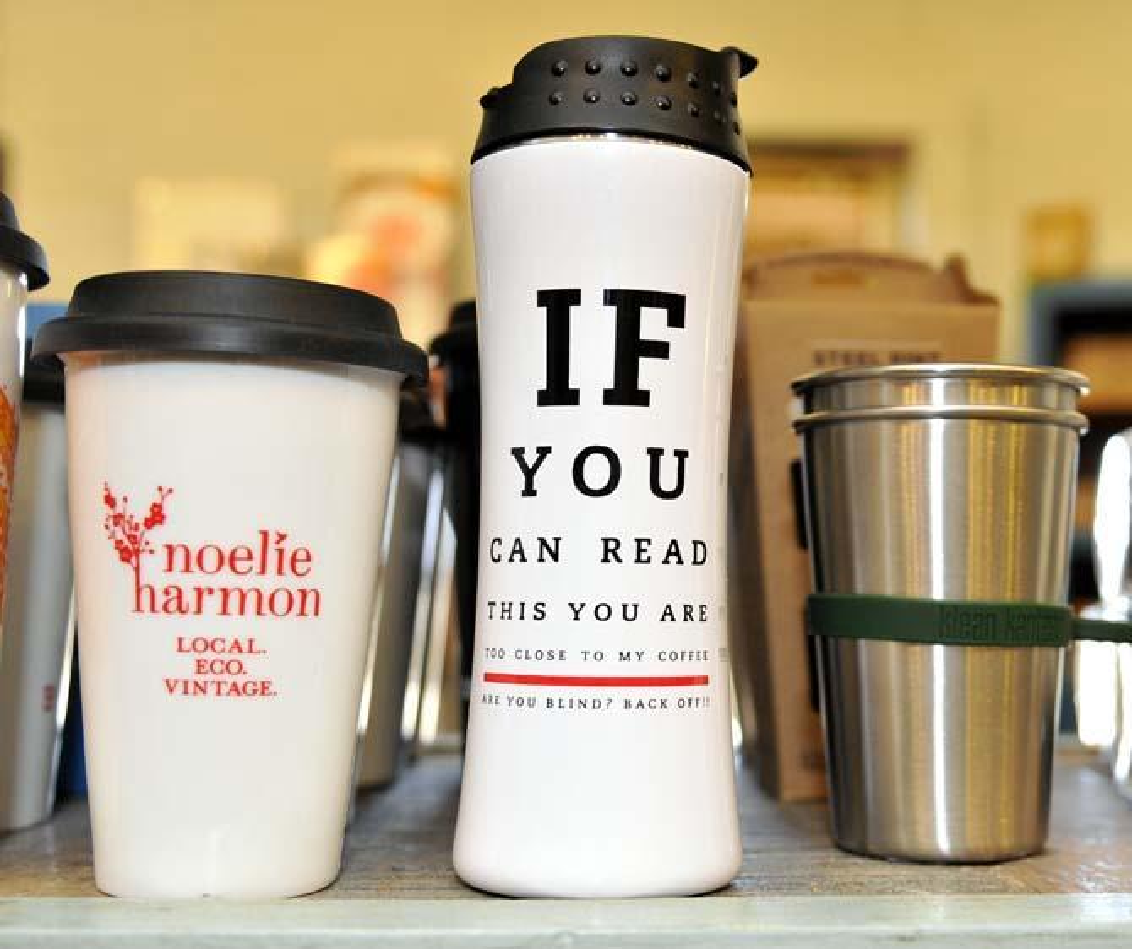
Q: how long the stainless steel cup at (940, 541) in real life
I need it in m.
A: Roughly 0.139m
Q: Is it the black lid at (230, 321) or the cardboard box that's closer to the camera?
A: The black lid
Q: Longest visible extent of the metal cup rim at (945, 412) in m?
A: Roughly 0.081m
